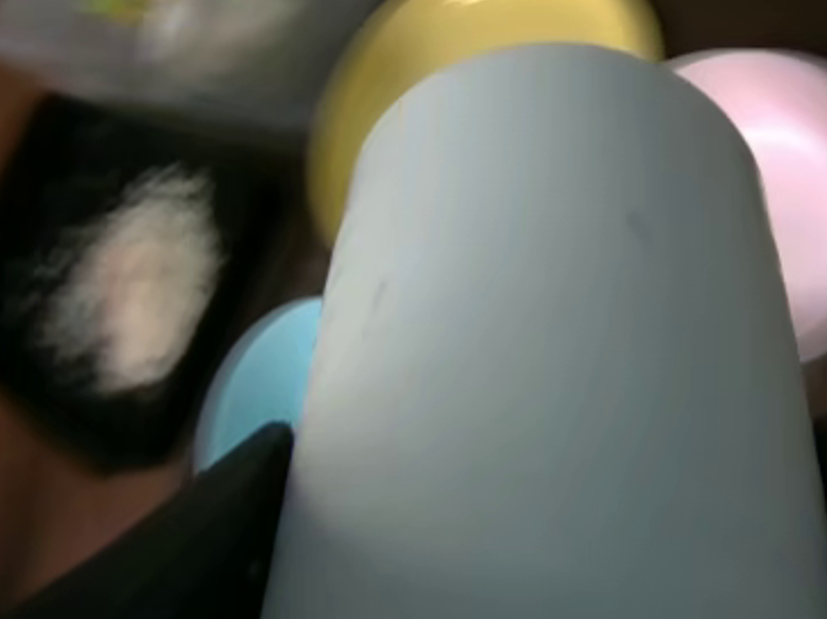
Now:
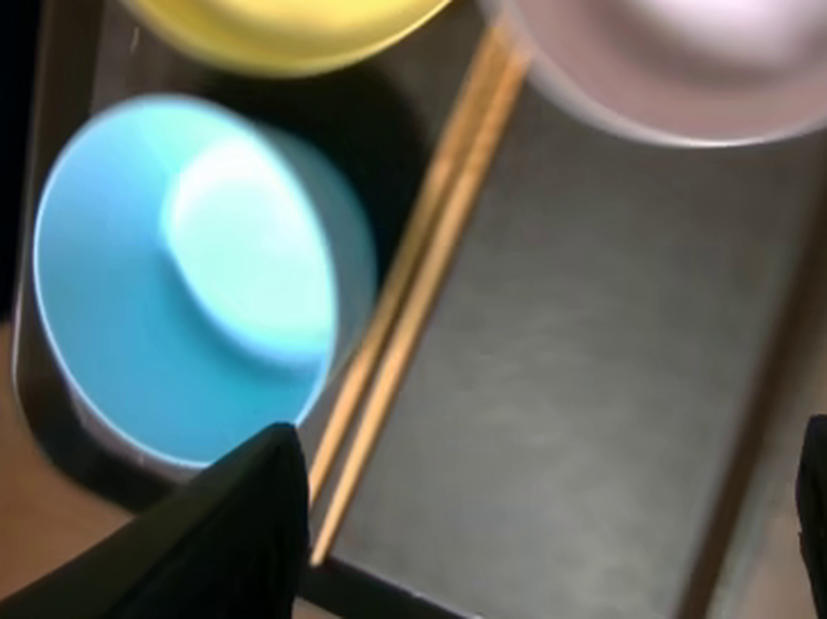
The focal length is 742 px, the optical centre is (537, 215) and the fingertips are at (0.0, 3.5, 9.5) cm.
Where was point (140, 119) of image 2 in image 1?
[300, 316]
